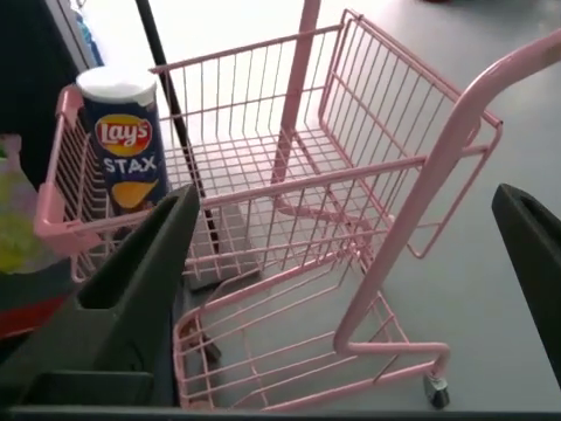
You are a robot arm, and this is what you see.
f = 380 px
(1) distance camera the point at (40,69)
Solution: Roughly 25.5 inches from the viewpoint.
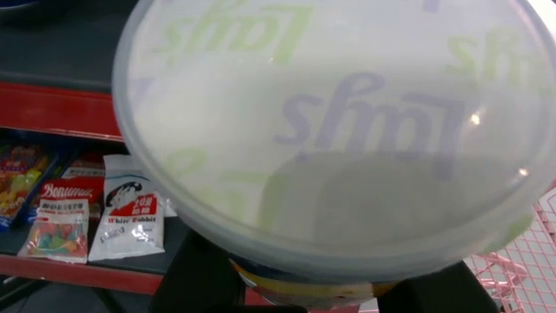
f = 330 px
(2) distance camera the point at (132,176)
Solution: Roughly 26.1 inches from the viewpoint.
